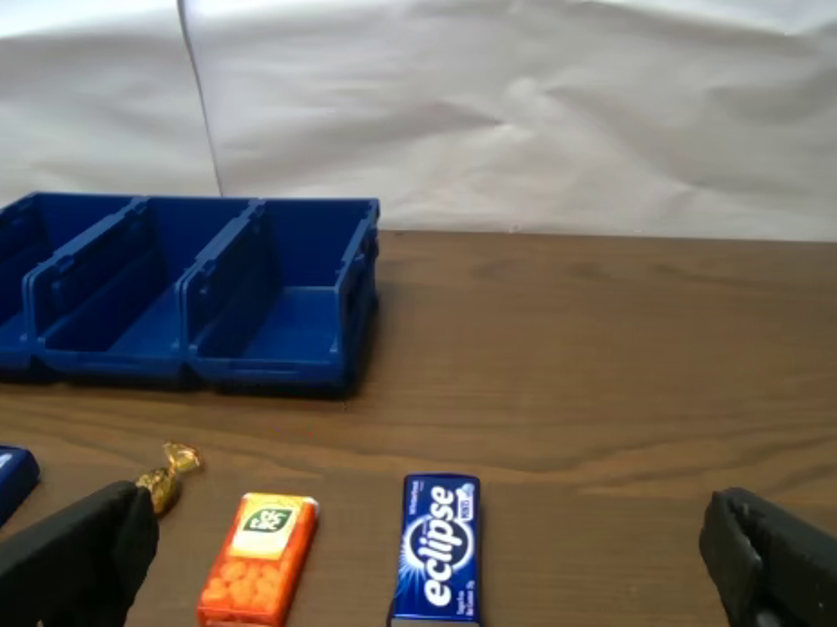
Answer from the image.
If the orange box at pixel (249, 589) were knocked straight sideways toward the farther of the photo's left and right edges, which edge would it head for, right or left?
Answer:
Right
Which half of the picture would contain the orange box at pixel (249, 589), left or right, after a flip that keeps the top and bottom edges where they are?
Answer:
Right
